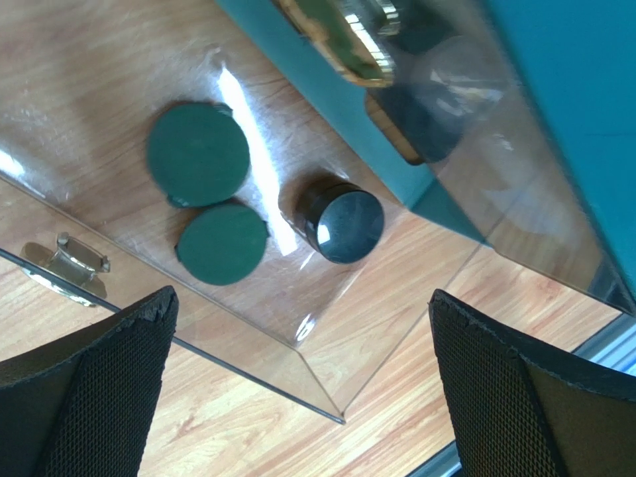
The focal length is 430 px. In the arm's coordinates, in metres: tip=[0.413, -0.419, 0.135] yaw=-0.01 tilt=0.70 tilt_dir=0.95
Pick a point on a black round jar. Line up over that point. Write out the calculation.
Black round jar: pixel (343, 219)
Where the gripper would land: (221, 222)
Offset right in the image: about 0.063 m
Offset up in the image: about 0.001 m
Image right, in the arm's axes = (cos(yaw), sin(yaw)) = (cos(-0.01), sin(-0.01)) = (1.000, -0.010)
Image up, in the arm's axes = (-sin(yaw), cos(yaw)) = (0.010, 1.000)
Move = offset right * image right + offset up * image up = 0.063 * (1.000, -0.010) + 0.001 * (0.010, 1.000) = (0.063, 0.000) m
Target = tip + move = (0.413, -0.419) + (0.063, 0.000) = (0.476, -0.419) m
Length of the move = sqrt(0.063^2 + 0.000^2) = 0.063 m
Lined up already (within 0.02 m)? 0.063 >= 0.02, so no
